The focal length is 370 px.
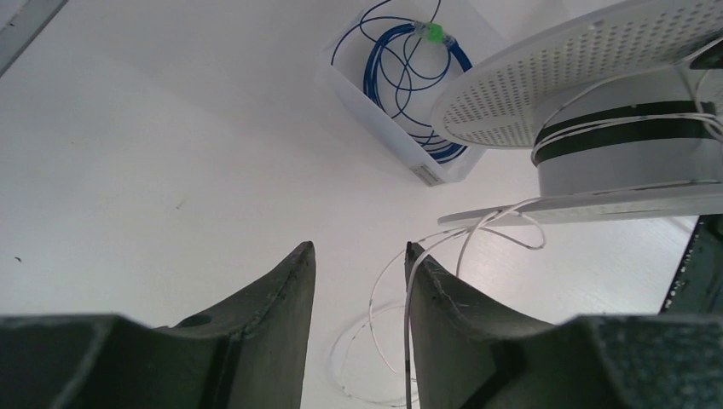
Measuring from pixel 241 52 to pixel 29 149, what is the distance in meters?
0.197

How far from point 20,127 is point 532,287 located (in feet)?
1.675

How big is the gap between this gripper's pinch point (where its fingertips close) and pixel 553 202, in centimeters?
9.6

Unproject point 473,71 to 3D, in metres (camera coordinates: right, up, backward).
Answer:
(0.051, 0.062, -0.168)

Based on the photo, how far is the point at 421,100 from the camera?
0.383m

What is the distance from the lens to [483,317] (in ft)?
0.243

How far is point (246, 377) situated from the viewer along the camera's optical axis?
6.2 centimetres

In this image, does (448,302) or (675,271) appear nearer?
(448,302)

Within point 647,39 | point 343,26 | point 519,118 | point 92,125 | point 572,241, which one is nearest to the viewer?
point 647,39

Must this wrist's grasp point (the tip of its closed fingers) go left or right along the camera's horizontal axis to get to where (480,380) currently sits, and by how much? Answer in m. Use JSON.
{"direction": "right", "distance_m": 0.019}

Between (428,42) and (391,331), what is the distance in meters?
0.302

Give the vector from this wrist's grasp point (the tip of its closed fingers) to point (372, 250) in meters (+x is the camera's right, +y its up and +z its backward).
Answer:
(0.010, -0.027, -0.217)

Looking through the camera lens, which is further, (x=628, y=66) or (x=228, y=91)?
(x=228, y=91)

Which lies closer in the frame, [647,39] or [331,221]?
[647,39]

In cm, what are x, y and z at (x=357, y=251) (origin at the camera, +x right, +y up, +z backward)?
(-0.6, -4.5, -36.3)

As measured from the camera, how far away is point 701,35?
14.0cm

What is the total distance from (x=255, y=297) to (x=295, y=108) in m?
0.296

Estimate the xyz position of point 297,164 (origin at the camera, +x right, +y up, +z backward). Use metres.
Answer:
(-0.064, 0.040, -0.355)

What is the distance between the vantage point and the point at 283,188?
350 millimetres

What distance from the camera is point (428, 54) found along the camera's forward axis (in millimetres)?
386

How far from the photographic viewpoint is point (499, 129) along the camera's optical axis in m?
0.244

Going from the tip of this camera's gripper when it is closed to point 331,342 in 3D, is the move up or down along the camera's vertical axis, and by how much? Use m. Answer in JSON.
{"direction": "down", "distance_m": 0.114}

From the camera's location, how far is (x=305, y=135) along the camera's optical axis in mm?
358

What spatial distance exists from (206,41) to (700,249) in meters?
0.624

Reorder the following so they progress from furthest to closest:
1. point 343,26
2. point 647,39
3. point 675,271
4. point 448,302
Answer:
point 675,271 → point 343,26 → point 647,39 → point 448,302

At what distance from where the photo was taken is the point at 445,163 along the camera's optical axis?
38.5 cm

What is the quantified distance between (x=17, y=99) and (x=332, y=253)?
300 millimetres
